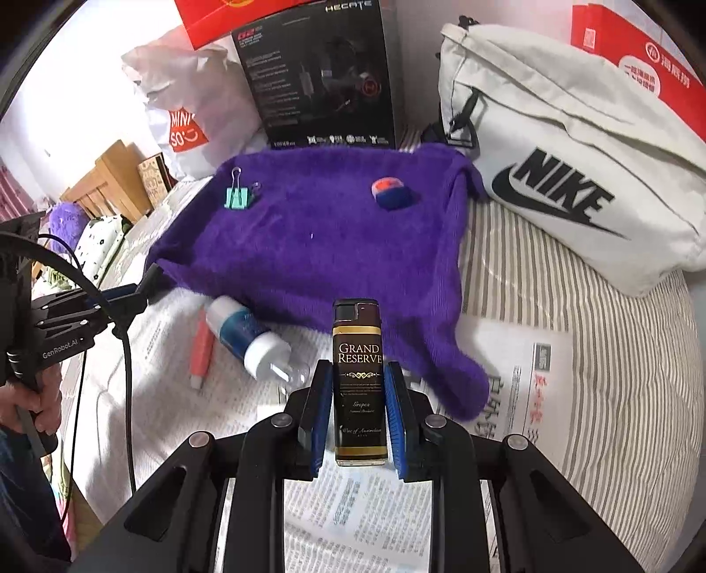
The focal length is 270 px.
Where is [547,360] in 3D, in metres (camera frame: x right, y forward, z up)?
(0.138, 0.161, -0.045)

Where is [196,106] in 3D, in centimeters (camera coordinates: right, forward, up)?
(-22.6, 25.4, 27.0)

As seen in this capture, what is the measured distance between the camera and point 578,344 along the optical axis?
16.9 centimetres

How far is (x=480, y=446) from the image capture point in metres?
0.070

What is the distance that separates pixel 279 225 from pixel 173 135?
0.925 feet

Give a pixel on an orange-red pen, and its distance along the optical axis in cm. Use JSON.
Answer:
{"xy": [202, 348], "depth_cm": 20.8}

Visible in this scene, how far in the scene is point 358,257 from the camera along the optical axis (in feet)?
0.792

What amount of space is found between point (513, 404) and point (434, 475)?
0.129 m

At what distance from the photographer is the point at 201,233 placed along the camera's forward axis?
1.006ft

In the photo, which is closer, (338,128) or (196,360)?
(196,360)

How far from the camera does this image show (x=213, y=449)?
6.3 cm

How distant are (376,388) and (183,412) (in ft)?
0.624

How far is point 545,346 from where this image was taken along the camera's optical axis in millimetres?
167

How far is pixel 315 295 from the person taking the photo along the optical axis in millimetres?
227

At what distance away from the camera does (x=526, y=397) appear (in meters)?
0.156

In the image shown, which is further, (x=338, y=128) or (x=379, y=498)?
(x=338, y=128)

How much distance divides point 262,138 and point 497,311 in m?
0.434

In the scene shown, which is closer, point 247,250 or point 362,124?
point 247,250

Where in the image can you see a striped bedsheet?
[618,375]
